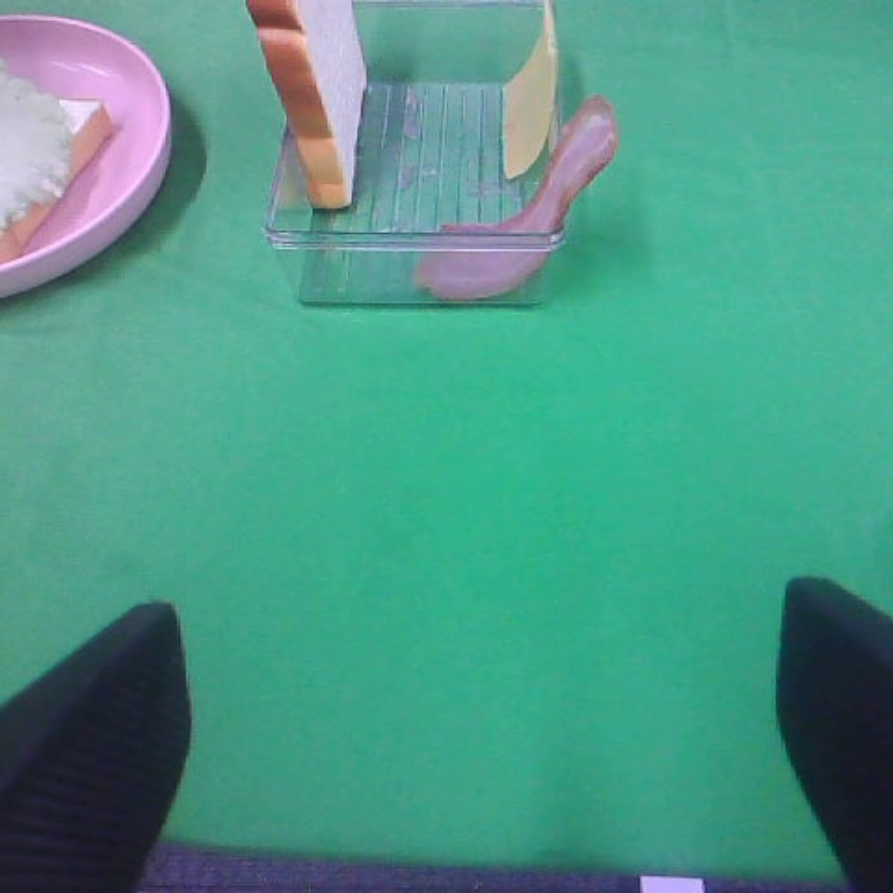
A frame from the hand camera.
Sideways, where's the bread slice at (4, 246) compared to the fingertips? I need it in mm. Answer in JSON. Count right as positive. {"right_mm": -207}
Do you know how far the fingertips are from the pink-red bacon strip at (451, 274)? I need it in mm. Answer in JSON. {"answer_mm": 304}
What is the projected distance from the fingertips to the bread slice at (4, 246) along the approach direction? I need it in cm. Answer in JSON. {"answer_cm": 33.5}
